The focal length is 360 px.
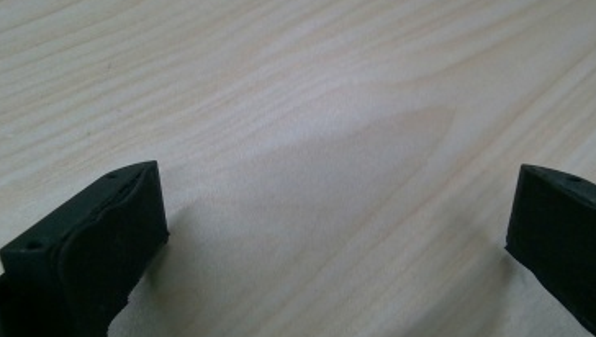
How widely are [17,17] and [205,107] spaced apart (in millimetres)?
86

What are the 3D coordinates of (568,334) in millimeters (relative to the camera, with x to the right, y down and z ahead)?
(68, 42, 88)

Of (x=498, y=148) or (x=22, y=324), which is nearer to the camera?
(x=22, y=324)

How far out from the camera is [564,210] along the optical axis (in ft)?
0.23

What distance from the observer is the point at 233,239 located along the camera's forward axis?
9.9 cm

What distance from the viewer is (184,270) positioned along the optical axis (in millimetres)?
95

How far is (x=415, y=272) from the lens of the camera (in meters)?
0.10

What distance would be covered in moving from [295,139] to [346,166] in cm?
1.8

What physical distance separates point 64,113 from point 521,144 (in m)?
0.15

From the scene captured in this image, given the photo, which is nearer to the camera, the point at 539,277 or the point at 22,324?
the point at 22,324

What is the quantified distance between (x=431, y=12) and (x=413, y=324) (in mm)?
115

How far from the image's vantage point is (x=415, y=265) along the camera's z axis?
0.10 meters

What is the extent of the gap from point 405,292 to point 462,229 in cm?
2.5

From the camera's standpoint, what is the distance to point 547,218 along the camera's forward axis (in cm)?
7.4

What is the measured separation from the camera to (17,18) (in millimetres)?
134

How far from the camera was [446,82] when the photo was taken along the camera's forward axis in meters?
0.12

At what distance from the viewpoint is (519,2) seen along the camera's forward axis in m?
0.14

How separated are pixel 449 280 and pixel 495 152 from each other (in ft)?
0.15

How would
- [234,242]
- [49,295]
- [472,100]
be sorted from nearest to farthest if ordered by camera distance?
[49,295] < [234,242] < [472,100]

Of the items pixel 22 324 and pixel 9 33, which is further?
pixel 9 33

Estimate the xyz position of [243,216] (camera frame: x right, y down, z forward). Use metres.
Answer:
(-0.015, 0.014, 0.101)

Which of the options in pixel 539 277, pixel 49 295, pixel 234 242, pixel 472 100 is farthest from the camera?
pixel 472 100

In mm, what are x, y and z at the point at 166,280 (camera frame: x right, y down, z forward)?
(-34, 29, 94)
